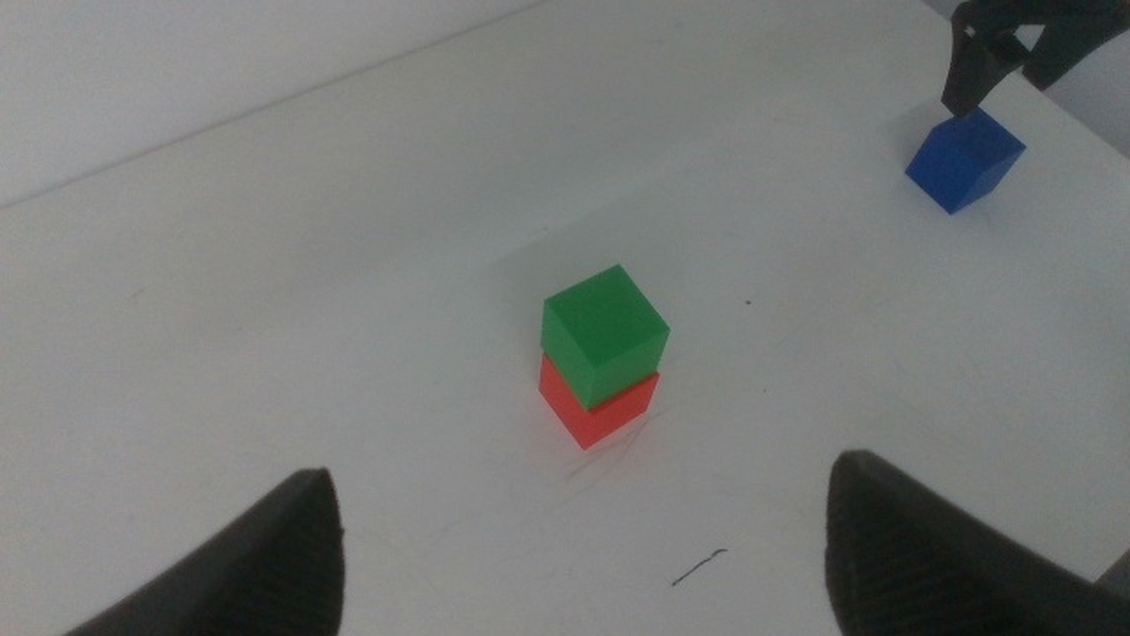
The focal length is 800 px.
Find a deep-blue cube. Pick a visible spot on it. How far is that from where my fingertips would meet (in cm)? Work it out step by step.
Where the fingertips would meet: at (598, 514), depth ~ 11.9 cm
Deep-blue cube: at (966, 156), depth ~ 57.9 cm
Ahead = object depth - fingertip depth = 57.9 - 11.9 = 46.0 cm
Right of the fingertips ~ 28.0 cm
Down from the fingertips ~ -14.8 cm
Total distance = sqrt(ahead**2 + right**2 + down**2) = sqrt(46.0**2 + 28.0**2 + (-14.8)**2) = 55.8 cm
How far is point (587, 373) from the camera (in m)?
0.422
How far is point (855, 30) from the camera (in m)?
0.728
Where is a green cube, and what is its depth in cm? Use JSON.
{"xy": [606, 329], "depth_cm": 41.7}
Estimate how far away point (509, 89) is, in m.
0.673
